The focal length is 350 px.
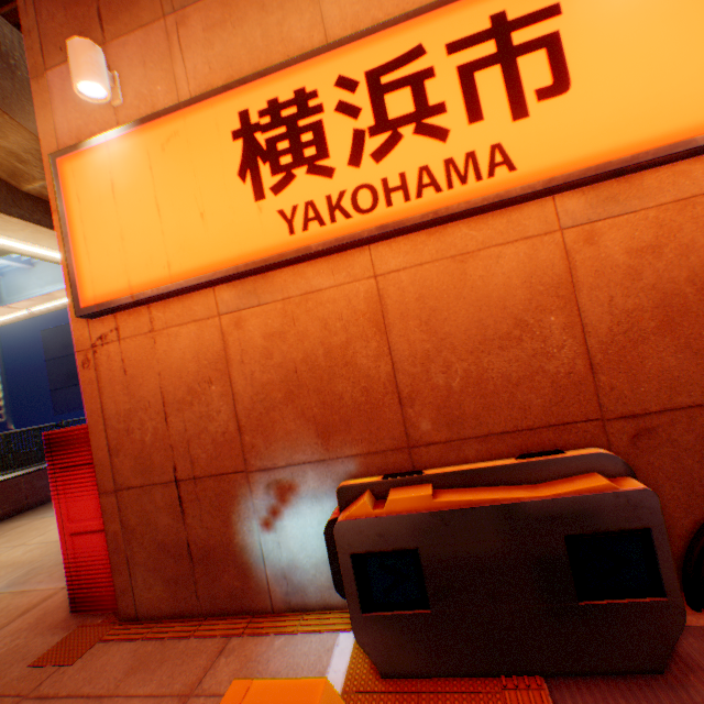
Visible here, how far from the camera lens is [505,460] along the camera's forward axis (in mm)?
2432

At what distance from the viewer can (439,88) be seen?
2.74m

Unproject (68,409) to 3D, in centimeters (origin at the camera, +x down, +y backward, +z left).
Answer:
(558, -3400, 2736)

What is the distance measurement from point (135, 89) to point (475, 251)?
3729 mm

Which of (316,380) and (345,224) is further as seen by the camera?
(316,380)

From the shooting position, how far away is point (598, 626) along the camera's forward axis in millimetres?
2084

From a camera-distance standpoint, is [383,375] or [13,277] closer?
[383,375]

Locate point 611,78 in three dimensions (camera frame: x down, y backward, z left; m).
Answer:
(-1.94, -2.50, -1.84)

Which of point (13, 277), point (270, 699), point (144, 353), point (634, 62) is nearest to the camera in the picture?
point (270, 699)

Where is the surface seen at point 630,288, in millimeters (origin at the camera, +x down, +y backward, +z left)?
(-474, -2641, -2092)

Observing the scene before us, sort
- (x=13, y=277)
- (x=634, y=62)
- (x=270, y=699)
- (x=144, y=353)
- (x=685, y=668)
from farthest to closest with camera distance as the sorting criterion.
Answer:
(x=13, y=277) → (x=144, y=353) → (x=634, y=62) → (x=685, y=668) → (x=270, y=699)

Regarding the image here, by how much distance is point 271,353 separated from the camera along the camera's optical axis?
3240mm

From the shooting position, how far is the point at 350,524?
7.86ft

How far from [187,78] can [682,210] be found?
4414 mm

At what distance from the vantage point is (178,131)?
322 cm

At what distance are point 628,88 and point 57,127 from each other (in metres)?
5.26

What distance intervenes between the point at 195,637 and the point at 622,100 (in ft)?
17.9

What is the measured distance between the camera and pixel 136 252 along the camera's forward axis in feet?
10.9

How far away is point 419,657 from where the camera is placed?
2.30m

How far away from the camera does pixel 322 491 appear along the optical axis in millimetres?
3137

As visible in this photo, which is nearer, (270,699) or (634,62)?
(270,699)

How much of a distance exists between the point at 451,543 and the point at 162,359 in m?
3.03

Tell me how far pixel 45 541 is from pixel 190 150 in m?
7.62
